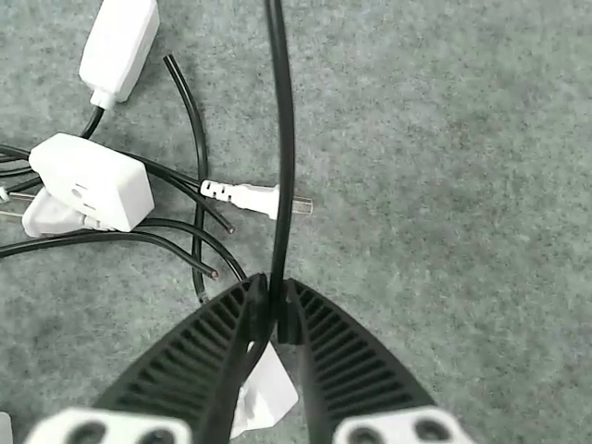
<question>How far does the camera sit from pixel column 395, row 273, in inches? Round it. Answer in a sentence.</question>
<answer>Pixel column 395, row 273 sits 8 in from the camera.</answer>
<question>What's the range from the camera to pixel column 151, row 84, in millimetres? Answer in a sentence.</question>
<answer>Pixel column 151, row 84 has a depth from the camera of 225 mm.</answer>
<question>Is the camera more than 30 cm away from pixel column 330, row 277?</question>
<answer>no</answer>
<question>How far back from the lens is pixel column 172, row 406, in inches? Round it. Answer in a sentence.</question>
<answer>The depth of pixel column 172, row 406 is 3 in.</answer>
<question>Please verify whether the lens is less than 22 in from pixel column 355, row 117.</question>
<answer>yes</answer>
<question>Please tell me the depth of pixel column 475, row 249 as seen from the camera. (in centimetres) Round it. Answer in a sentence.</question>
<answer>Looking through the camera, pixel column 475, row 249 is about 22 cm away.</answer>
